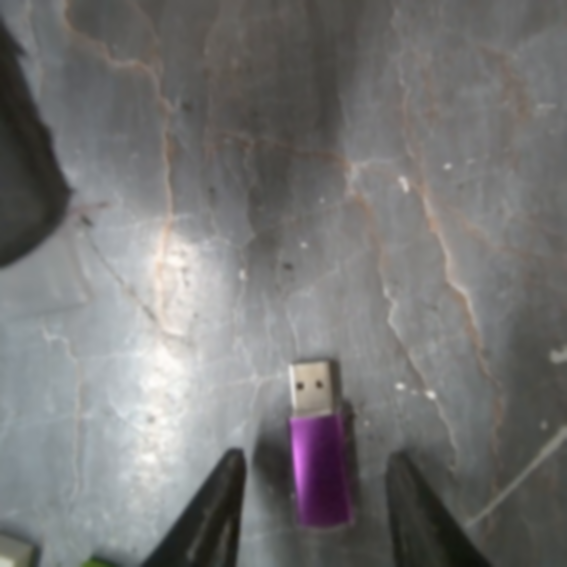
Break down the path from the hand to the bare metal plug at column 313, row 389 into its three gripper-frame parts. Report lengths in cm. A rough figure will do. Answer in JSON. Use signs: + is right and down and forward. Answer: {"right_cm": 0, "down_cm": -2, "forward_cm": 1}
